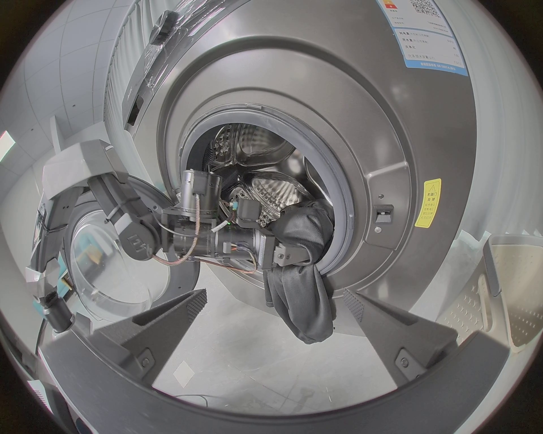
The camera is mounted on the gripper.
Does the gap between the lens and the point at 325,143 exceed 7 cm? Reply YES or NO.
YES.
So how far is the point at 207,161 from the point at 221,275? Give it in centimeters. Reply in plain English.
The point at 221,275 lies at a distance from the point at 207,161 of about 38.2 cm.
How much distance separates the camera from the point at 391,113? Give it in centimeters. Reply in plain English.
The depth of the point at 391,113 is 8.2 cm.
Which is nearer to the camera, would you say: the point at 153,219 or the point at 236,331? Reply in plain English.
Comparing the point at 153,219 and the point at 236,331, the smaller distance from the camera belongs to the point at 153,219.
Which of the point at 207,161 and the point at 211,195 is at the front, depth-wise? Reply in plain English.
Of the point at 207,161 and the point at 211,195, the one in front from the camera's view is the point at 211,195.
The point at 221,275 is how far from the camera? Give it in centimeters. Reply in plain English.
From the lens, the point at 221,275 is about 48.3 cm away.
